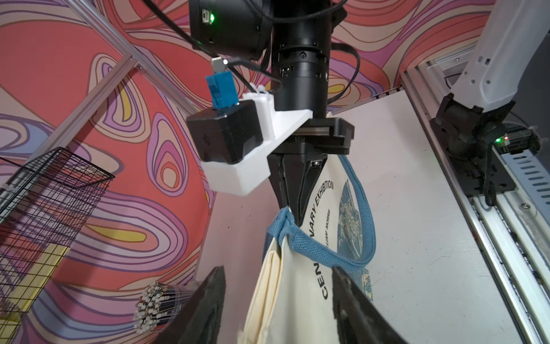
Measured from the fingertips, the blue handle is 5.8 cm away.
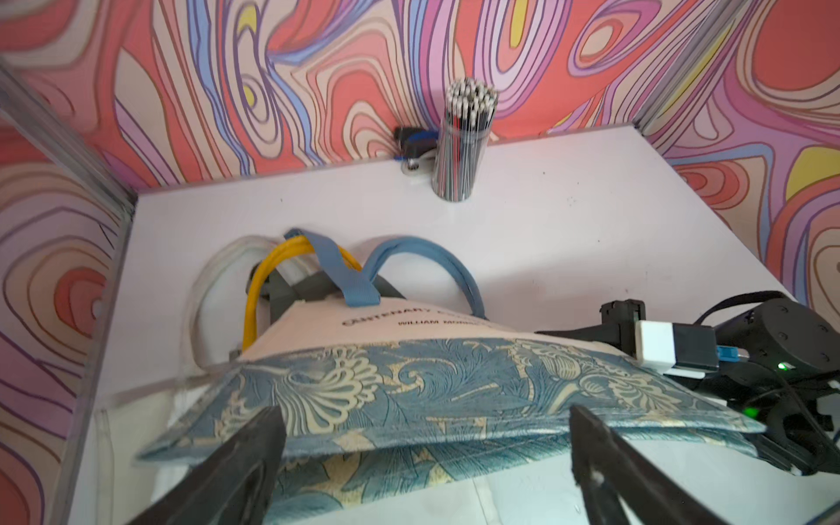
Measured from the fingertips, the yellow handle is 39.8 cm away.
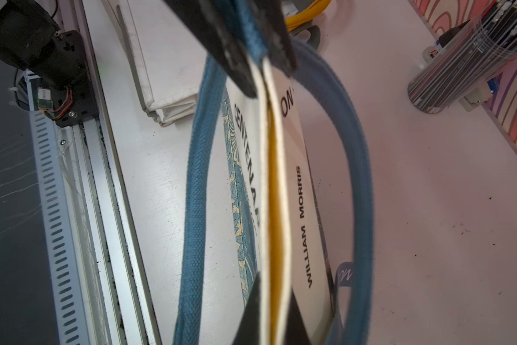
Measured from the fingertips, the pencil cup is 41.6 cm away.
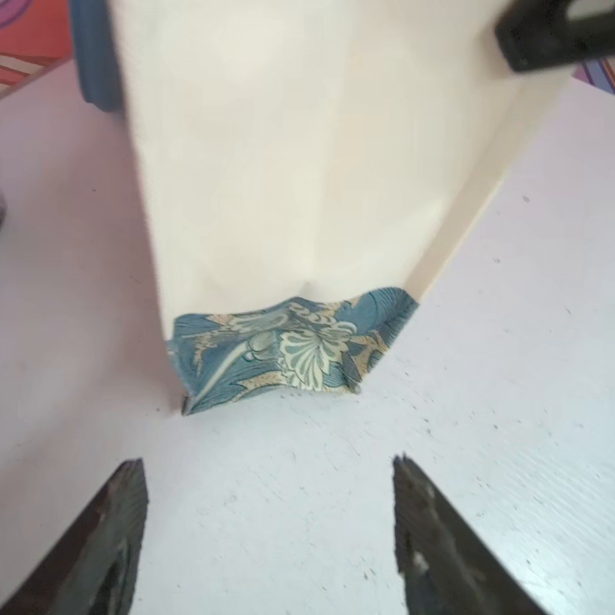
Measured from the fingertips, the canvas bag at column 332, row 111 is 9.3 cm away.
